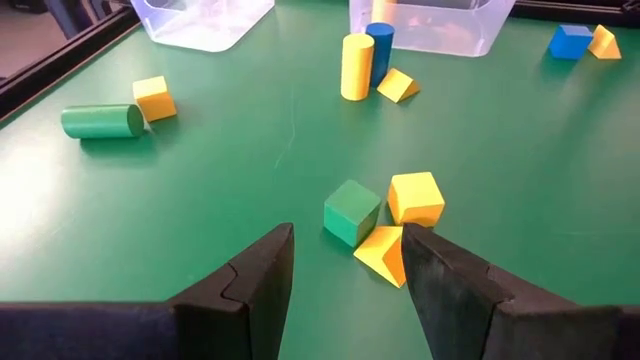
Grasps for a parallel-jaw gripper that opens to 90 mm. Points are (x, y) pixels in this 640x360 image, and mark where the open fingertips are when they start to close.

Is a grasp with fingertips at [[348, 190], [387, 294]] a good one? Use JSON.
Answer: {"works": true}

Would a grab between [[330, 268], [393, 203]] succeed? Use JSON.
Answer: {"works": false, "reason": "blocked"}

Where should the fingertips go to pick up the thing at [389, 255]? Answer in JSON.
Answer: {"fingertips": [[322, 210], [410, 259]]}

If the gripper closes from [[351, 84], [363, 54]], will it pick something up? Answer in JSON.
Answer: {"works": false, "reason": "blocked"}

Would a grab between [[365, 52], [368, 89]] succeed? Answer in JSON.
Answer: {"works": false, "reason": "blocked"}

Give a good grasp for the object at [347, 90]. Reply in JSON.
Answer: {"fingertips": [[340, 56], [377, 81]]}

